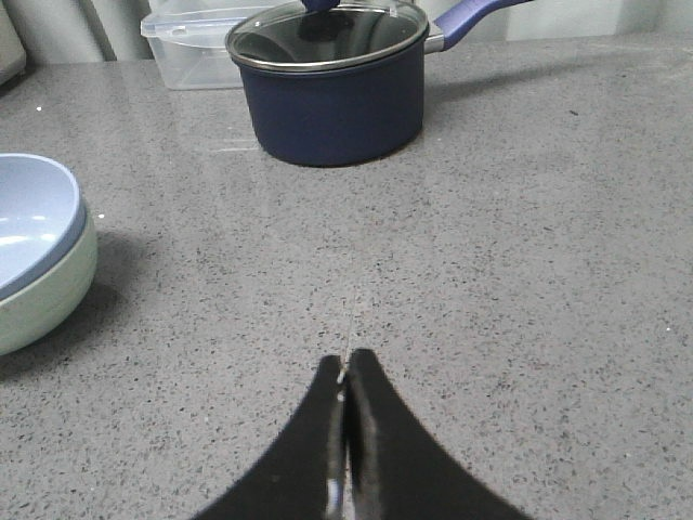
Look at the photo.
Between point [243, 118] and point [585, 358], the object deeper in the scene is point [243, 118].
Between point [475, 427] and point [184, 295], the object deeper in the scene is point [184, 295].
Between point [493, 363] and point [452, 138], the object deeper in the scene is point [452, 138].
